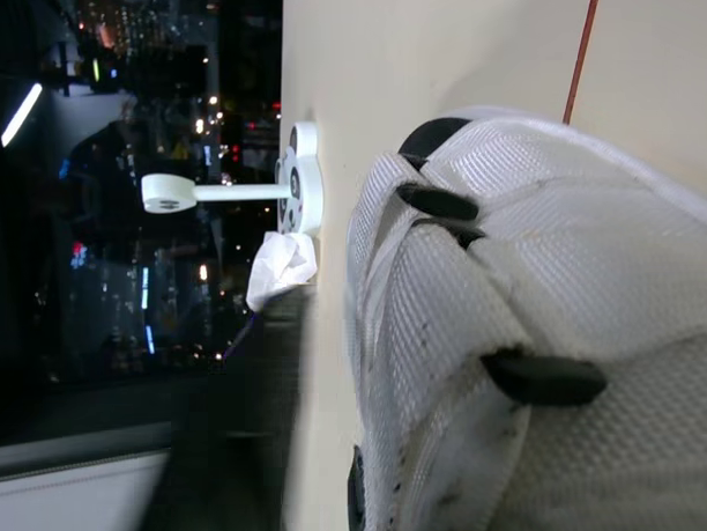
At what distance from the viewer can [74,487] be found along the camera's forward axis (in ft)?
2.73

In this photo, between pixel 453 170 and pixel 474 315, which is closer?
pixel 474 315

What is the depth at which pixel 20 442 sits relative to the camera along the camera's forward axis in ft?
2.84

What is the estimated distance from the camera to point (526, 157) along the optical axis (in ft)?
0.29

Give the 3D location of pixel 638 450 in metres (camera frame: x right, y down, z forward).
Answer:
(0.035, 0.023, 0.056)

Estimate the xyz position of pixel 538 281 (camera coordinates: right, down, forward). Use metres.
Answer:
(0.027, 0.002, 0.066)

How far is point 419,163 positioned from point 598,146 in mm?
36

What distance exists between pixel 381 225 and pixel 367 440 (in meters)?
0.04

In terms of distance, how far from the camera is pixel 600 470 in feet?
0.18

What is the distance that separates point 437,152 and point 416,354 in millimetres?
55

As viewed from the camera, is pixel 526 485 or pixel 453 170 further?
pixel 453 170

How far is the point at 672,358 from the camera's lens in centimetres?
6.0

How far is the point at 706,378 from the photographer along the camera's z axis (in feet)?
0.20

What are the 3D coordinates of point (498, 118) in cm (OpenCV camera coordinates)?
(3.3, -3.3, 10.1)

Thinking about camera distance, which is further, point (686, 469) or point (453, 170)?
point (453, 170)

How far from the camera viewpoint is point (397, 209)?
0.08m

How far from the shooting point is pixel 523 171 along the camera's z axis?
85 millimetres

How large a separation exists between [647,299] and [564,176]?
1.12 inches

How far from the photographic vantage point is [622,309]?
62 millimetres

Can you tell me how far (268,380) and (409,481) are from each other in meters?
0.03

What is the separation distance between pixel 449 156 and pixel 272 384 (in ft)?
0.20
